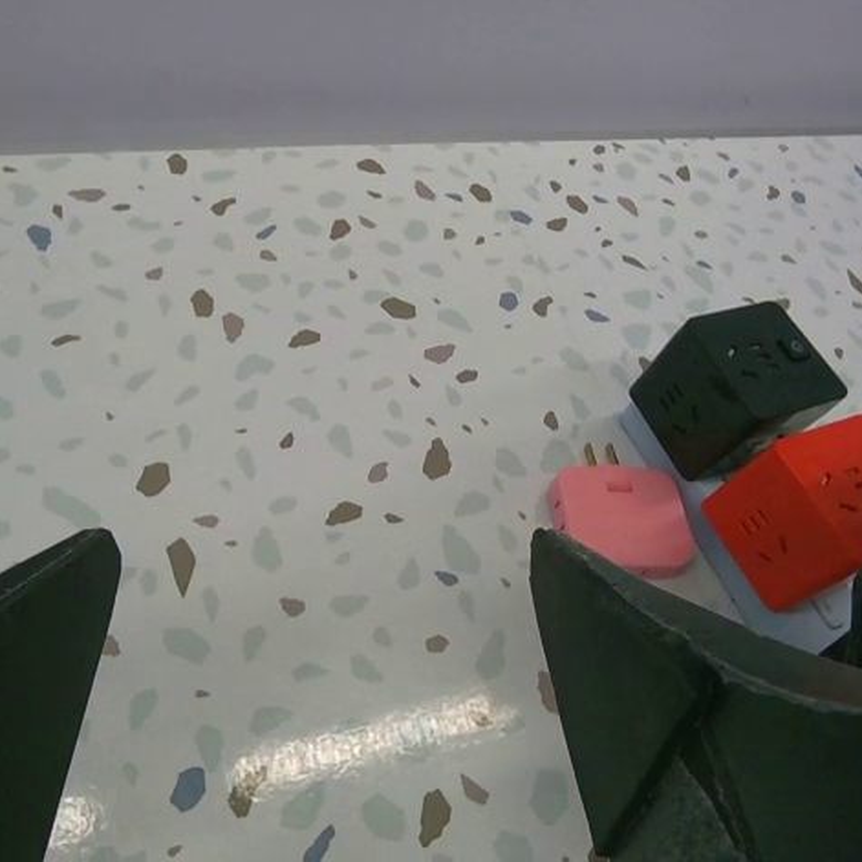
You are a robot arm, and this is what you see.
Input: Should someone behind the camera, looking the same way, grab the pink plug with their right or left hand if they want to reach across their body?
Output: left
Input: Swinging the camera left or right would put the pink plug farther from the centre of view. Which is it?
Output: left
Input: Suppose a robot drags the black cube at (738, 381) a little to the right. Relative to the image, is that away from the centre or toward the centre?
Output: away from the centre
